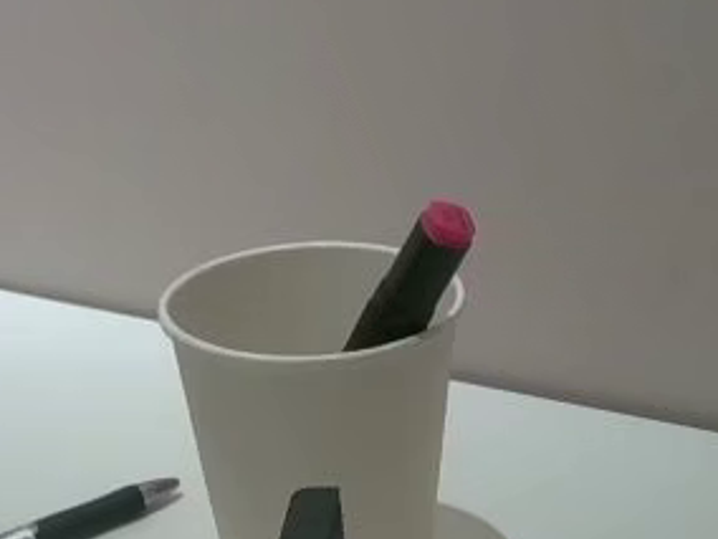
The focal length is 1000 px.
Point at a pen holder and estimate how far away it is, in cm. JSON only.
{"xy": [294, 411], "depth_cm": 26.3}
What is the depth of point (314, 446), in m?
0.270
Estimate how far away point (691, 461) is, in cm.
42.1
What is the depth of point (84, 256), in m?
0.551
